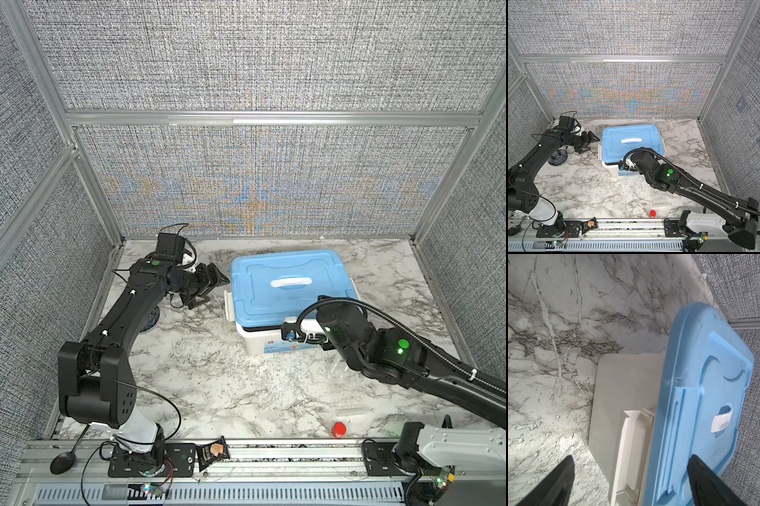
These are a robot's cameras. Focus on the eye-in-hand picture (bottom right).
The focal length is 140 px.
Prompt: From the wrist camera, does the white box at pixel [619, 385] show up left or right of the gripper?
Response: It's left for the white box at pixel [619, 385].

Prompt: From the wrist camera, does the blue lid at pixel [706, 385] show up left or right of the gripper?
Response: It's right for the blue lid at pixel [706, 385].

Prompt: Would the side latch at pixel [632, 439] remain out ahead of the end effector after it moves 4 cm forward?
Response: yes

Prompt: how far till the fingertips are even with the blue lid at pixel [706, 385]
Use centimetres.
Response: That'd be 6.8 cm.

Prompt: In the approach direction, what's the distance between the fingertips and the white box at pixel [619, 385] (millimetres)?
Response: About 117 mm.

